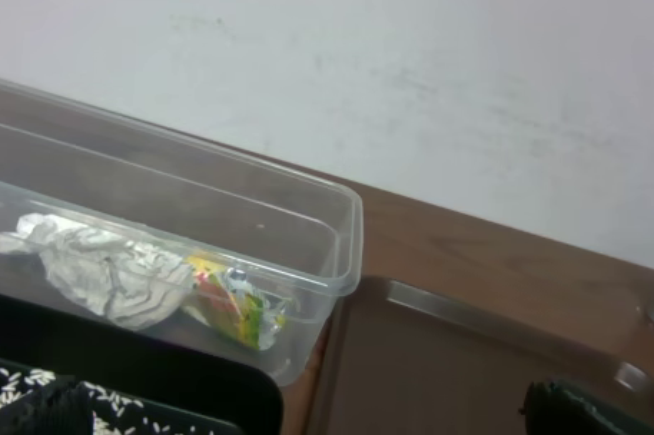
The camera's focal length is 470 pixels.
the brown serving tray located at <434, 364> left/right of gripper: Right.
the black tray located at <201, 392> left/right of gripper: Left.
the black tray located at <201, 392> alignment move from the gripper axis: 2.4 inches left, 4.8 inches down.
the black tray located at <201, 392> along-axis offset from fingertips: 5.0 inches.
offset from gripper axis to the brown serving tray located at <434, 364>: 3.9 inches right, 7.0 inches down.
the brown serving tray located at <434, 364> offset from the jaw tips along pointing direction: 8.4 inches.
